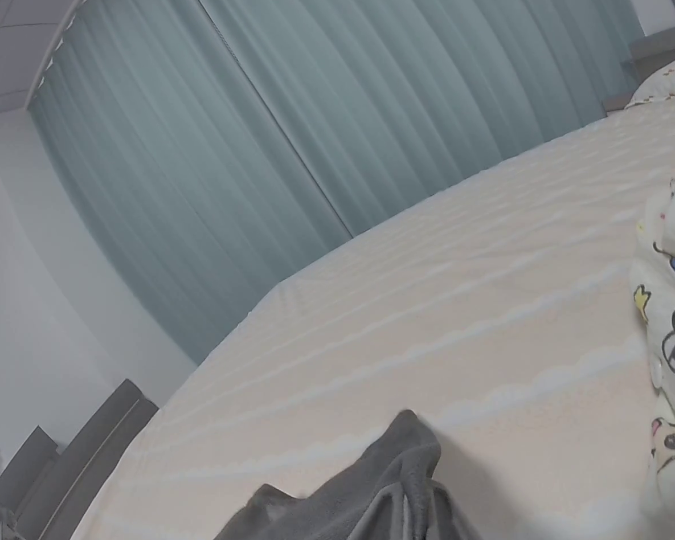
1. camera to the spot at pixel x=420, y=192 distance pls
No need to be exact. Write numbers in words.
One hundred thirty centimetres
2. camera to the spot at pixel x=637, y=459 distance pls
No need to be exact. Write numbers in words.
Six centimetres
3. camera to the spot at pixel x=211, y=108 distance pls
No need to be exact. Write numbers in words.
One hundred forty-six centimetres
